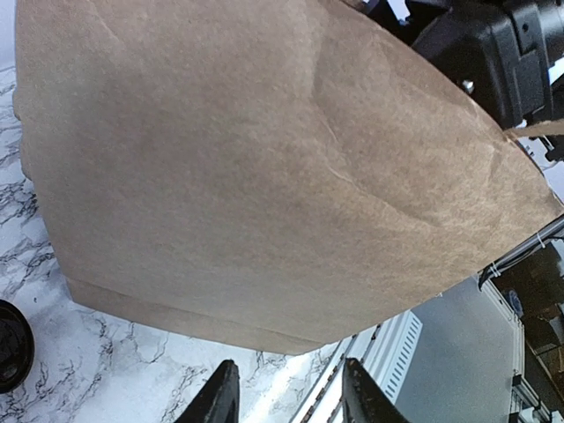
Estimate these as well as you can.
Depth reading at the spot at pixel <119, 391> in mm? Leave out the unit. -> 216
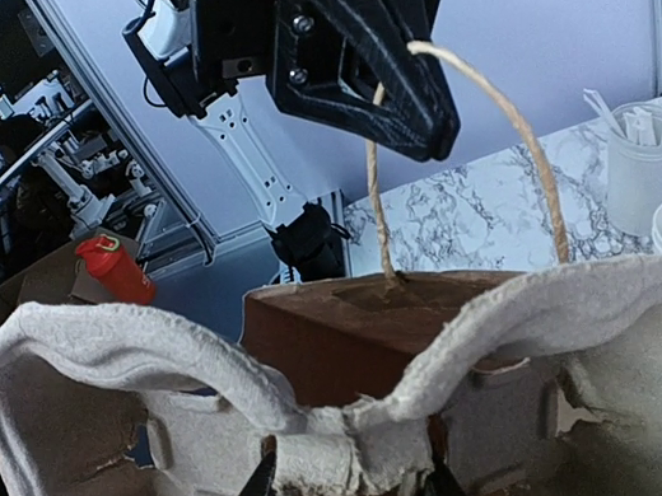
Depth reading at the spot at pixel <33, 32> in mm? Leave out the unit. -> 662
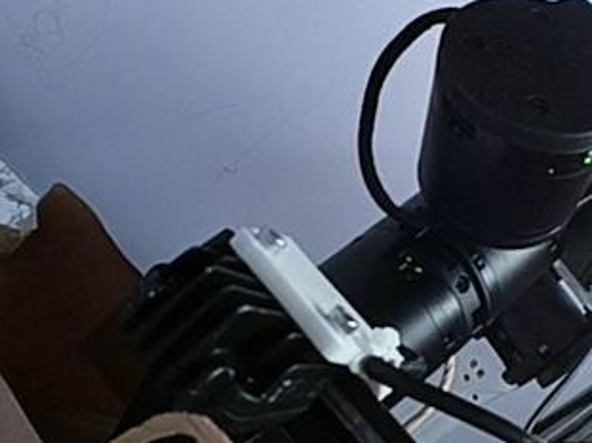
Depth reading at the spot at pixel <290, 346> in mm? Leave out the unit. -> 124
